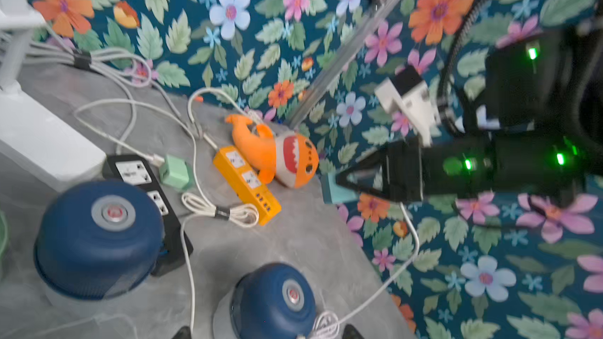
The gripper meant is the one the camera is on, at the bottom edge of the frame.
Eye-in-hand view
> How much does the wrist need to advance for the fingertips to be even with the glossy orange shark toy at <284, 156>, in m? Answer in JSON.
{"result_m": 0.437}
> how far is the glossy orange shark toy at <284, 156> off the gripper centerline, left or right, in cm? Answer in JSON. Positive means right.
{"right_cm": 2.7}
